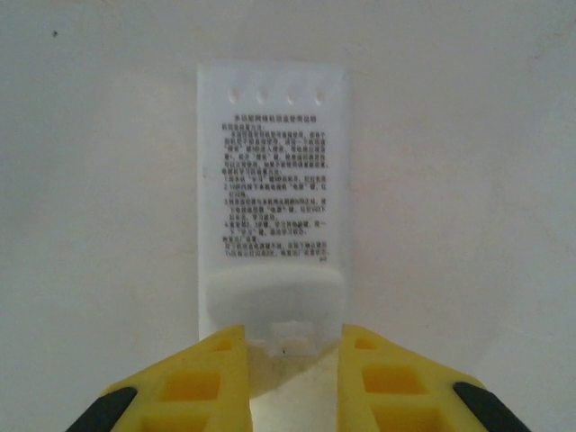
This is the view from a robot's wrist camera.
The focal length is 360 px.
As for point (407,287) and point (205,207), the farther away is point (407,287).
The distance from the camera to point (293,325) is 10.7cm.
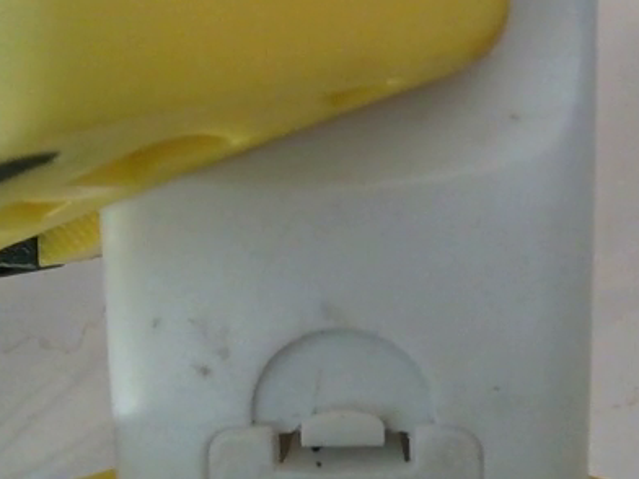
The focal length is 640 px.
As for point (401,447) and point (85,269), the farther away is point (85,269).
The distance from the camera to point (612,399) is 35.6cm.
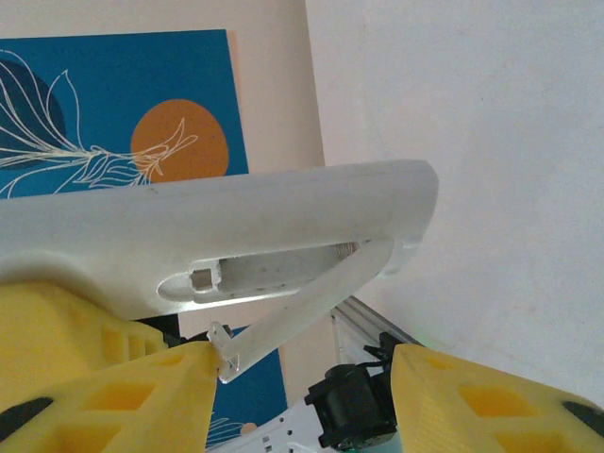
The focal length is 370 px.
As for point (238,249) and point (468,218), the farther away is point (468,218).
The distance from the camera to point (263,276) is 11.0cm.
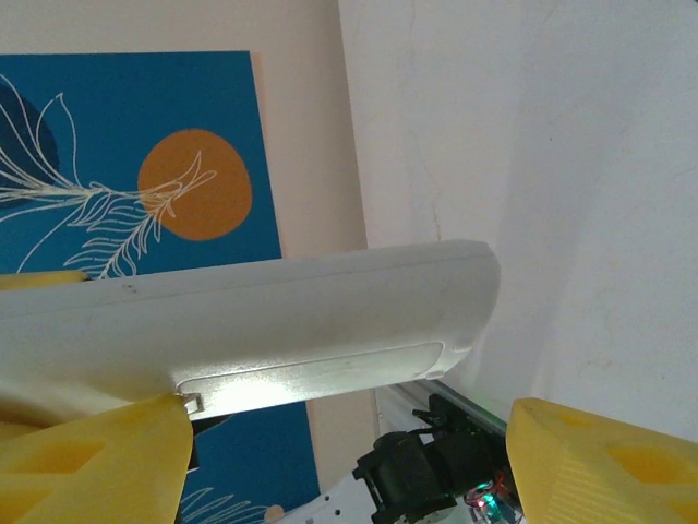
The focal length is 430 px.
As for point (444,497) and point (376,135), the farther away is point (376,135).
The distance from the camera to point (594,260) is 31.9cm.
